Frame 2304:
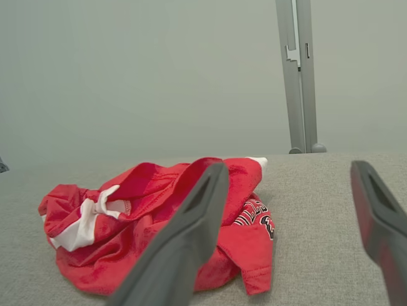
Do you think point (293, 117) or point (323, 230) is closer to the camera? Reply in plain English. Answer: Point (323, 230) is the nearer one.
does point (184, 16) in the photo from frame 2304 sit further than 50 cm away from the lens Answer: yes
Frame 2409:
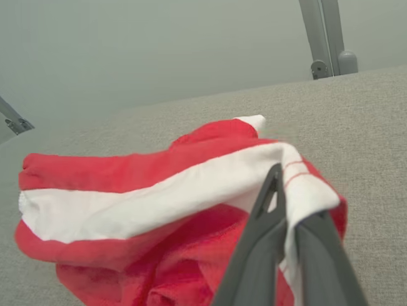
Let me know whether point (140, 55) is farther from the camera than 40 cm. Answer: yes
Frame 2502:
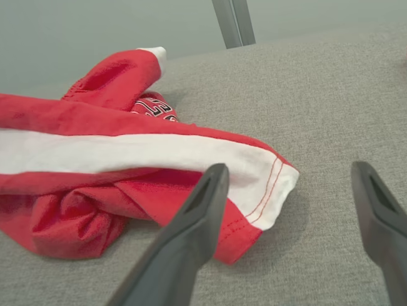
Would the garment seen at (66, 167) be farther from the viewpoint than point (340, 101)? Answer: no
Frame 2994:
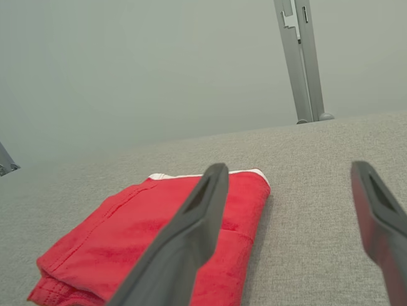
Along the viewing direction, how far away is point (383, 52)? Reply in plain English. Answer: That's 63 cm.
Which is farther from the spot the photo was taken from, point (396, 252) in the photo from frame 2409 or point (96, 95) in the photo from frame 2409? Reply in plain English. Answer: Point (96, 95) in the photo from frame 2409 is deeper.
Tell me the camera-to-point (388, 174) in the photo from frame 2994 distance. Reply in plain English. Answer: Maybe 28 cm.
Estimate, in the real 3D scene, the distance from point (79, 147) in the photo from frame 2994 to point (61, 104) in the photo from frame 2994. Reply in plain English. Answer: They're about 14 cm apart.
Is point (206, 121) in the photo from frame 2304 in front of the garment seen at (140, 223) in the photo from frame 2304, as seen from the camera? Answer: no
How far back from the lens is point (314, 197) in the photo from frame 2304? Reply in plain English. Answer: That's 35 cm.
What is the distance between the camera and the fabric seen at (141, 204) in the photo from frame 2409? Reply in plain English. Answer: Approximately 16 cm.
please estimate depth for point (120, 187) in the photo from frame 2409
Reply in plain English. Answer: Close to 22 cm.
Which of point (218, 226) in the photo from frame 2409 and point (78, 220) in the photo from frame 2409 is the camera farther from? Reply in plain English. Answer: It would be point (78, 220) in the photo from frame 2409.
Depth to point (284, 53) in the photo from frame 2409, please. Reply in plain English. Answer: Estimated at 67 cm.
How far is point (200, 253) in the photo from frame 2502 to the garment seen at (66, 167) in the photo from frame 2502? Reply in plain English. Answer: About 14 cm, straight-line.
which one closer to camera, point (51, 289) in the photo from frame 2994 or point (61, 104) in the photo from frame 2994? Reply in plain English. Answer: Point (51, 289) in the photo from frame 2994 is in front.
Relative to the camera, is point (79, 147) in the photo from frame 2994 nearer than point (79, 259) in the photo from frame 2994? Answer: no
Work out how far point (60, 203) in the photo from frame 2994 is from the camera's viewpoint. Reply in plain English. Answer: Maybe 47 cm.
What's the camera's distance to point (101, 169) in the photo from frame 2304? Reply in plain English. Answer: The depth is 58 cm.
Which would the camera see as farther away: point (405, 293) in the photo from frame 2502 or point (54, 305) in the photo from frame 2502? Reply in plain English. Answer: point (54, 305) in the photo from frame 2502
